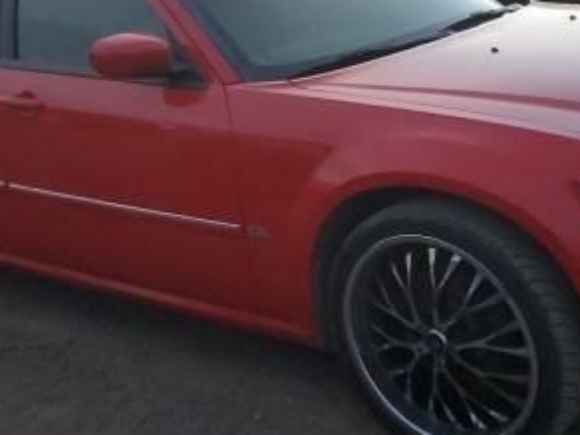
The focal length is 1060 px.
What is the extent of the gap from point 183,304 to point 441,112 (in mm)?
1302

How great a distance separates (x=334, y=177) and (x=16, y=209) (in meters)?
1.65

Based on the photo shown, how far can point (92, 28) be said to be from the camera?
386 centimetres

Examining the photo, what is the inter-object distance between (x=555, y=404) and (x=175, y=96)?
156 centimetres

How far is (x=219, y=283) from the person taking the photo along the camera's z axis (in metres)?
3.60

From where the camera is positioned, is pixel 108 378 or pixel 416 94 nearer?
pixel 416 94

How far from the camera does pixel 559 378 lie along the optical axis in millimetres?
2808

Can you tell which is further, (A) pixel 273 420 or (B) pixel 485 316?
(A) pixel 273 420

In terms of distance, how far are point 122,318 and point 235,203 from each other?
1283mm

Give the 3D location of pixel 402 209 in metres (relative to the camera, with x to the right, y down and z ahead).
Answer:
(0.32, -0.02, 3.00)

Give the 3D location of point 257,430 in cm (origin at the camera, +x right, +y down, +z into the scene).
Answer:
(-11, 70, 351)

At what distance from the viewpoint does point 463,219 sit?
2887 millimetres

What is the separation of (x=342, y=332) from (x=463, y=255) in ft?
1.82

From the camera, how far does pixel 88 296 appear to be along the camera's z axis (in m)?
4.78

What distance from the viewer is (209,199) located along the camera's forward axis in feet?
11.4

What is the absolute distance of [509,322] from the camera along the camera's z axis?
2.91 meters

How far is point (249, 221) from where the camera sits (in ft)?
11.2

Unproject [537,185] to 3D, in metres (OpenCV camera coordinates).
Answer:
(0.65, -0.08, 2.75)

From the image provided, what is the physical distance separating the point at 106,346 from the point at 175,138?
113cm

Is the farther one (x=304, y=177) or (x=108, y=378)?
(x=108, y=378)

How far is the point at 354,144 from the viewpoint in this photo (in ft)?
10.1
